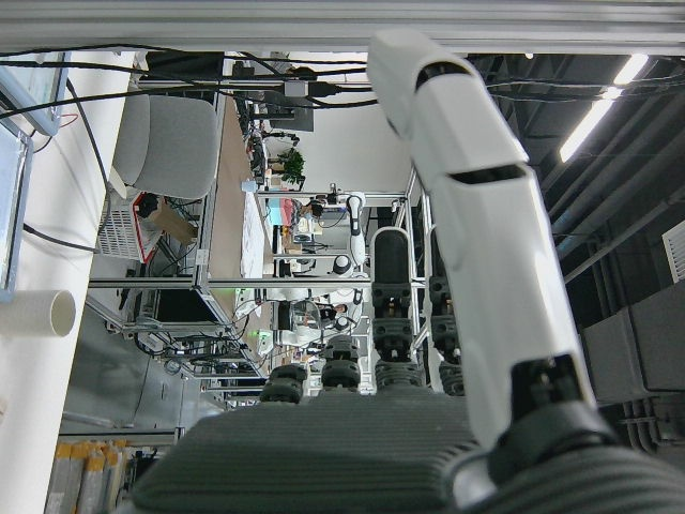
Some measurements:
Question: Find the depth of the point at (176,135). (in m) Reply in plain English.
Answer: 1.808 metres or so.

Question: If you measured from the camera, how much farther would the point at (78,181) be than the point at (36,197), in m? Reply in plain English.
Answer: Something like 0.161 metres.

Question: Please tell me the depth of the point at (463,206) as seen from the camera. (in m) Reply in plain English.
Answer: Its depth is about 0.084 metres.

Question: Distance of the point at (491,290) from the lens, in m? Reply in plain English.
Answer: Roughly 0.078 metres.

